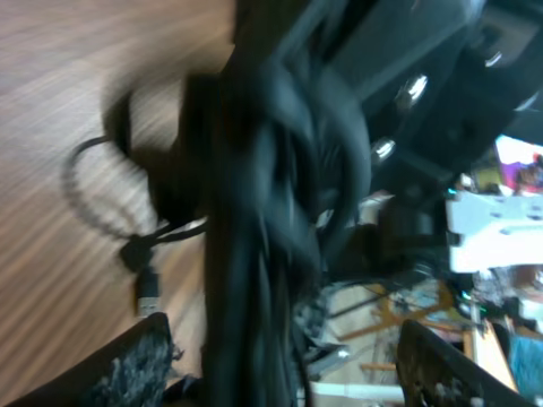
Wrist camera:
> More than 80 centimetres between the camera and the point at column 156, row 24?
No
